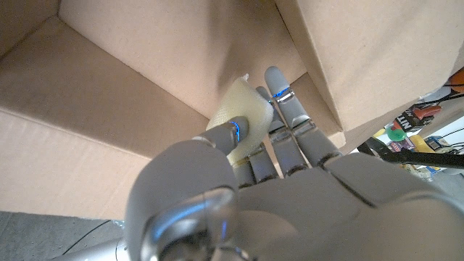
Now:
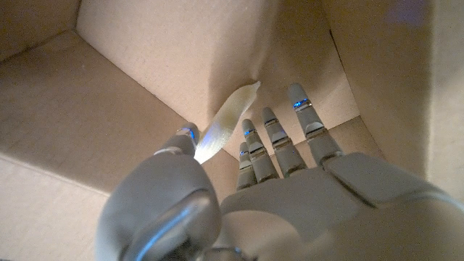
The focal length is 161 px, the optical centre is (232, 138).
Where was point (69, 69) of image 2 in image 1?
[64, 52]
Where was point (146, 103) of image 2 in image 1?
[133, 79]
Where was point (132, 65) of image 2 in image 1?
[116, 45]
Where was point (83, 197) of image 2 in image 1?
[105, 153]
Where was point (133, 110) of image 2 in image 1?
[125, 85]
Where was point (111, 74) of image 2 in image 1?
[98, 55]
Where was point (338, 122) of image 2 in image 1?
[291, 79]
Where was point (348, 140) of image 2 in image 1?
[299, 91]
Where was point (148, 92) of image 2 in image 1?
[133, 70]
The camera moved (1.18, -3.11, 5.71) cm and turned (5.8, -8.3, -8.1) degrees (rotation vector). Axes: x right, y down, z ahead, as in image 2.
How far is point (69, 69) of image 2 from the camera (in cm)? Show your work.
Match in image 1: (64, 52)
Lens distortion: small, but non-square pixels can throw off triangulation
Estimated depth ≈ 15.7 cm
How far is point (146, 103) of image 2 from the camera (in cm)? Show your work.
Match in image 1: (133, 79)
Lens distortion: small, but non-square pixels can throw off triangulation
Estimated depth ≈ 21.0 cm
